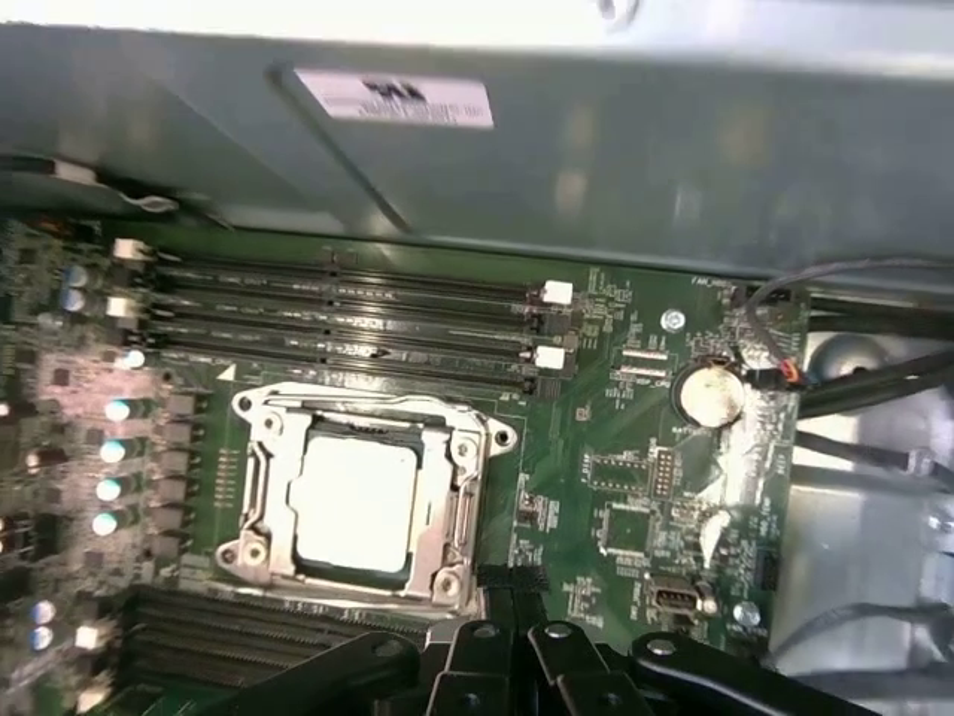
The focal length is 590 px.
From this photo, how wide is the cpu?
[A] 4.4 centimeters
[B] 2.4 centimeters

[A]

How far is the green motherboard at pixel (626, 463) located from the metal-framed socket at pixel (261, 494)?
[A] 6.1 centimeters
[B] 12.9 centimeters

[B]

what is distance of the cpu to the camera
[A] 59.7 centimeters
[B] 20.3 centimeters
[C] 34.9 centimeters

[B]

